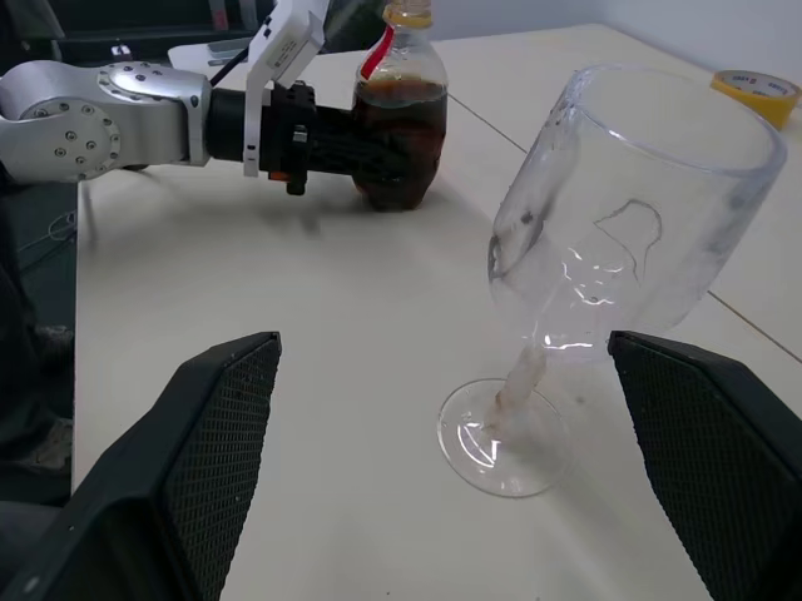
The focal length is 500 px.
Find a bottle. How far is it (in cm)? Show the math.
Location: (402, 82)
Endpoints: (354, 105), (446, 105)
Size in the image = 446 - 354 = 92 px
Real size ≈ 6.4 cm
Depth = focal length * real size / size in the image = 500 * 6.4 / 92 = 34.8 cm
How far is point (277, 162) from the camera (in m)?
0.329
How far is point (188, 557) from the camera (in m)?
0.061
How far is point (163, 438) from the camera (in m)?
0.062
